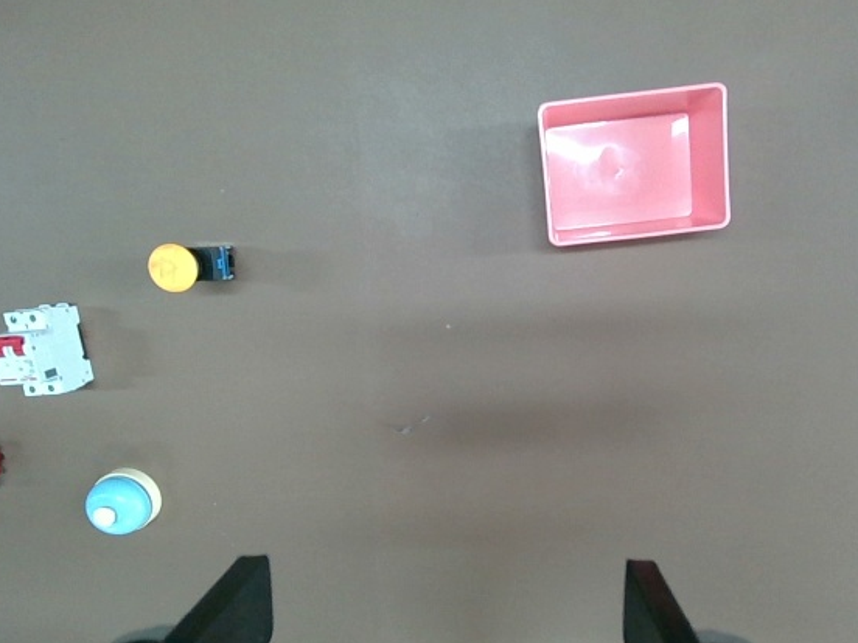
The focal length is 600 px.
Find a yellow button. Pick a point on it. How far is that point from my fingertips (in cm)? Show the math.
Where the fingertips would meet: at (453, 575), depth: about 16.4 cm
Yellow button: at (173, 267), depth: about 47.9 cm
Ahead = object depth - fingertip depth = 47.9 - 16.4 = 31.5 cm
Right of the fingertips: about -24.6 cm
Down from the fingertips: about -13.1 cm
Total distance = sqrt(ahead^2 + right^2 + down^2) = sqrt(31.5^2 + (-24.6)^2 + (-13.1)^2) = 42.1 cm
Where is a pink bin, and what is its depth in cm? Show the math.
Location: (636, 160)
Edges: (544, 174), (727, 155)
Apparent size = sqrt((727 - 544)^2 + (174 - 155)^2) = 184 px
Physical size: about 15.2 cm
Distance = focal length * physical size / apparent size = 600 * 15.2 / 184 = 49.6 cm
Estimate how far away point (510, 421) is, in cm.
58.6
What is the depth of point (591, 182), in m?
0.534
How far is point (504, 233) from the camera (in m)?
0.546
